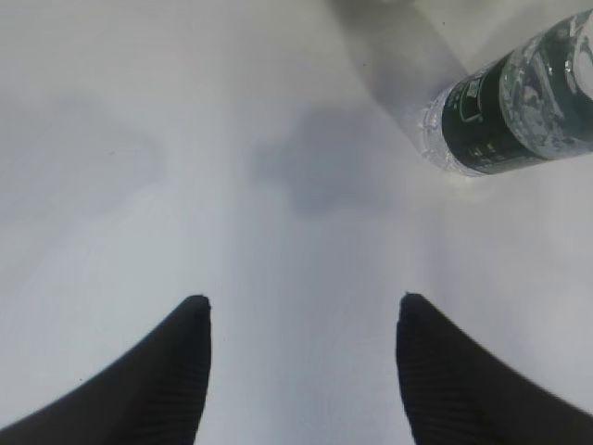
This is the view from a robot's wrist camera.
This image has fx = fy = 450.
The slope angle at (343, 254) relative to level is 0 deg.
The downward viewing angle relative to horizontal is 79 deg.
